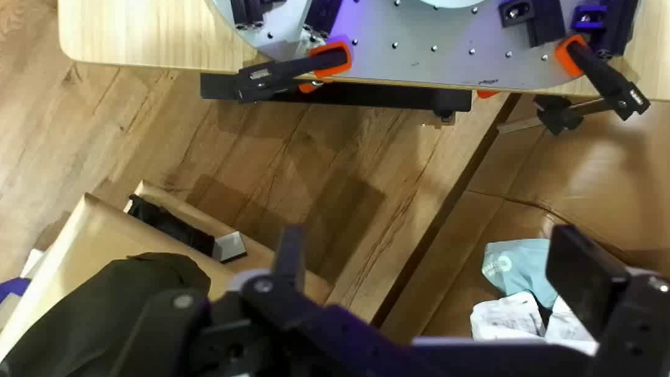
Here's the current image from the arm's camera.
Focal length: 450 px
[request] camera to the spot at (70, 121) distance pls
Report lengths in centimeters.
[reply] About 105.6 centimeters.
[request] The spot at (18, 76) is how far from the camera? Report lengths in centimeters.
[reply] The depth is 102.7 centimeters.
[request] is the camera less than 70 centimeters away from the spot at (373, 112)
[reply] No.
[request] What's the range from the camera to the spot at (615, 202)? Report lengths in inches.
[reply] Close to 32.6 inches.
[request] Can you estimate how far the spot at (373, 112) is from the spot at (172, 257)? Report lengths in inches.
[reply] Close to 30.9 inches.
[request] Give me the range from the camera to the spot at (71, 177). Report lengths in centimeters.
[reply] It's 106.6 centimeters away.
